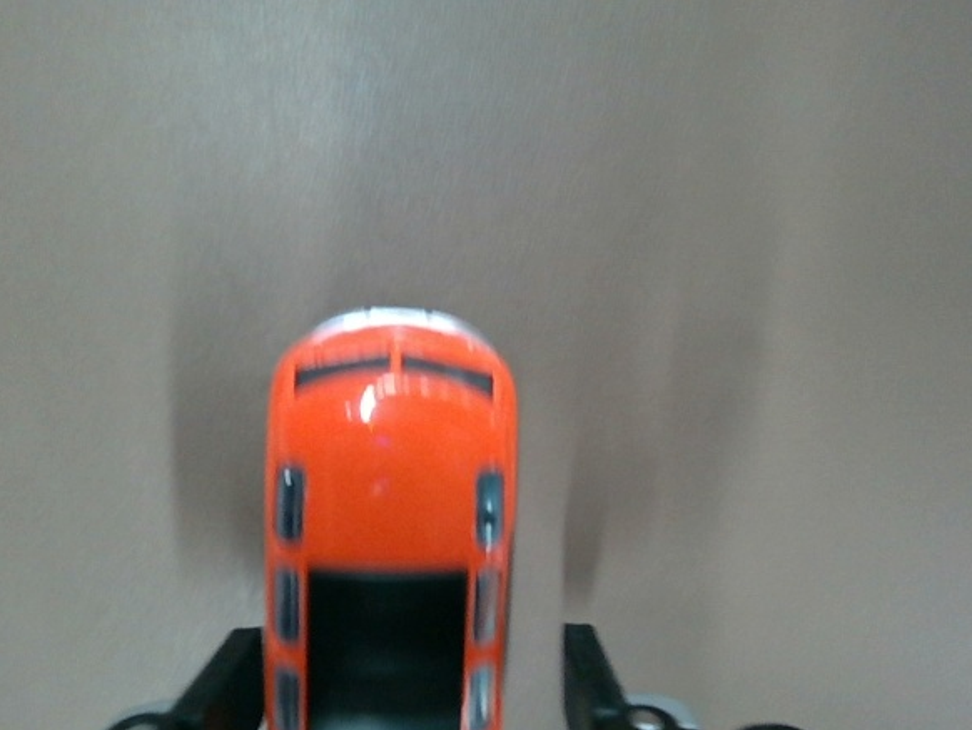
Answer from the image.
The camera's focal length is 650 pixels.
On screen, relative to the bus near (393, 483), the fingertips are lower.
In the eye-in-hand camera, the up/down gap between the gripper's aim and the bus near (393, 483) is 0.052 meters up.
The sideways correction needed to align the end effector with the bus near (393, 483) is 0.001 meters left.
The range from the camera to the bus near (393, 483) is 0.119 meters.
